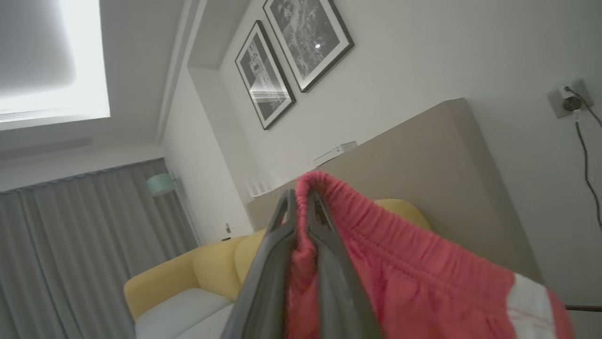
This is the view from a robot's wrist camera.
Nearer to camera: point (515, 259), or point (357, 157)?
Point (515, 259).
Which is closest to the camera between point (524, 182) and point (208, 246)?
Point (524, 182) is nearer.
Which of point (447, 113) or point (134, 252) is the shorter distance from the camera?
Point (447, 113) is in front.
